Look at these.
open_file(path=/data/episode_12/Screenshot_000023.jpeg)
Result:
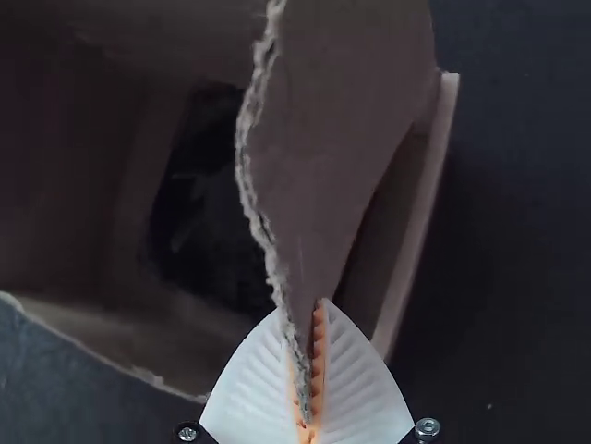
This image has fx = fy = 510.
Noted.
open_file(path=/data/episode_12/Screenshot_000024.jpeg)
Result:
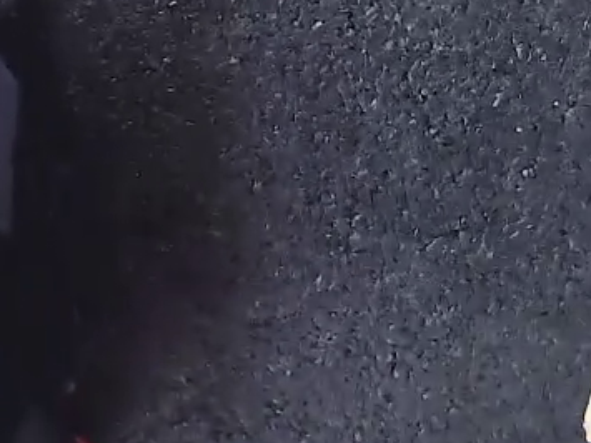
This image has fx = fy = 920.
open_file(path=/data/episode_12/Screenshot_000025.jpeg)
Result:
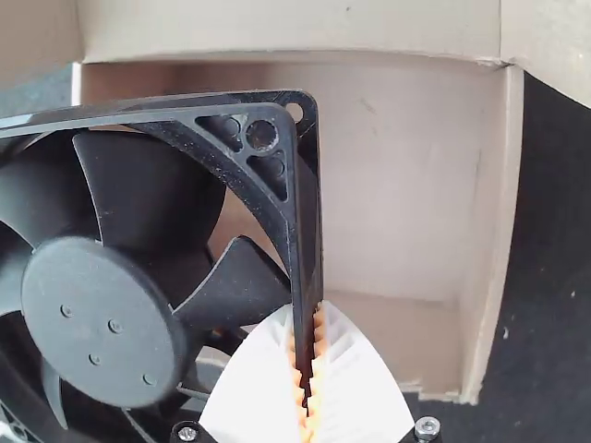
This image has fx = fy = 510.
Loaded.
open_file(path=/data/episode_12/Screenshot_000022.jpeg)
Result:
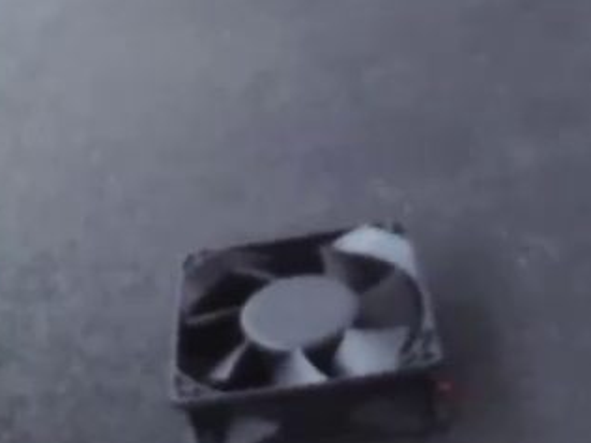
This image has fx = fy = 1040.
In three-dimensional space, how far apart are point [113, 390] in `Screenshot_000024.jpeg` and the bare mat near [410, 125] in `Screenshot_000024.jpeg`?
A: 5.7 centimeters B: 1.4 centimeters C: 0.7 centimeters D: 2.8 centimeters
A: 5.7 centimeters

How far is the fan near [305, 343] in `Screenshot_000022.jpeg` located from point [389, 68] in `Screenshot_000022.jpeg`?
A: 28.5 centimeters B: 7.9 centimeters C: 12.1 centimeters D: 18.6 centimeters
A: 28.5 centimeters

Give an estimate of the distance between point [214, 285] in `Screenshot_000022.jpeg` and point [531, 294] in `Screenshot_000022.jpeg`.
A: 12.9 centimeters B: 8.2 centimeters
A: 12.9 centimeters

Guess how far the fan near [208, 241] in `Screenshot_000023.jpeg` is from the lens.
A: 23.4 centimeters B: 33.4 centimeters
A: 23.4 centimeters

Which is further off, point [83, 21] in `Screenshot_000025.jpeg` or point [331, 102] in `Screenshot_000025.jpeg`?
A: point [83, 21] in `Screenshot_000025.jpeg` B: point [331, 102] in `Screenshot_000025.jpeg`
B: point [331, 102] in `Screenshot_000025.jpeg`

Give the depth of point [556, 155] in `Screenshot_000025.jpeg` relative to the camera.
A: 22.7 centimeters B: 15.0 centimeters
A: 22.7 centimeters

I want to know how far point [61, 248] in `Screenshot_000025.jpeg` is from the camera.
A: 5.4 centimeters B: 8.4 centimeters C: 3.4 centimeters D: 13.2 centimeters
D: 13.2 centimeters

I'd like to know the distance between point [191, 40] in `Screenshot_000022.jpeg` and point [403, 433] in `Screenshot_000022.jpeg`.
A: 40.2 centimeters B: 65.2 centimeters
A: 40.2 centimeters

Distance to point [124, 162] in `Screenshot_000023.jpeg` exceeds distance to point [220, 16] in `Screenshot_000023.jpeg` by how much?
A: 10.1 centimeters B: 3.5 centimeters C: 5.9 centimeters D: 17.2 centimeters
A: 10.1 centimeters

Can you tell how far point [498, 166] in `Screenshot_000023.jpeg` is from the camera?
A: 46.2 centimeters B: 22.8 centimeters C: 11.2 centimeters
B: 22.8 centimeters

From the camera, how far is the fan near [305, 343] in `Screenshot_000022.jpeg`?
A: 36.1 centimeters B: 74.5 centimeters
A: 36.1 centimeters

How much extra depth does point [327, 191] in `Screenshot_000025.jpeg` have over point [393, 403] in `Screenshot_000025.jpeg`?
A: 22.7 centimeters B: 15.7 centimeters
B: 15.7 centimeters

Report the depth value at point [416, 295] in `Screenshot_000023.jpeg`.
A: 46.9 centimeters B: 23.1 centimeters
B: 23.1 centimeters

